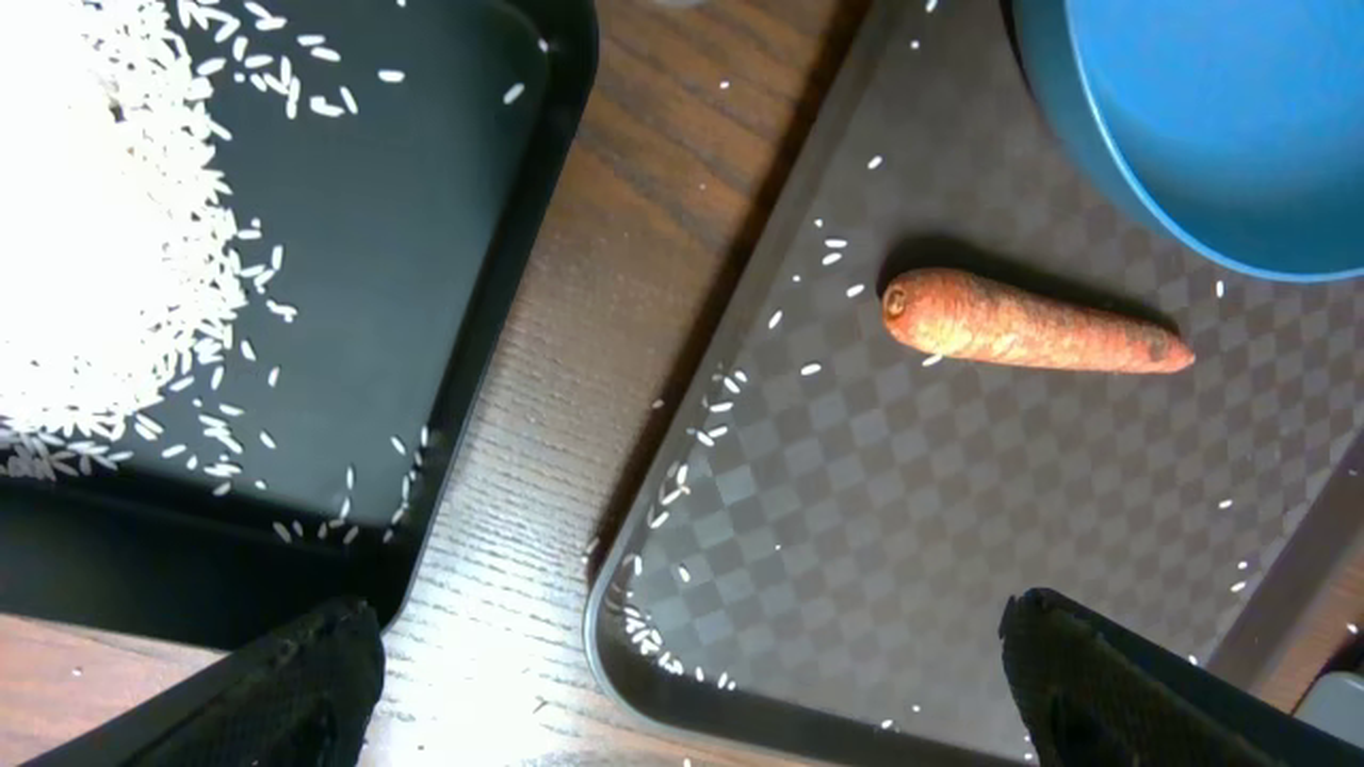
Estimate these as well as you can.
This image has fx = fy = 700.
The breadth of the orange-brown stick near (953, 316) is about 22 millimeters.
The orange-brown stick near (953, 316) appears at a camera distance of 204 millimeters.
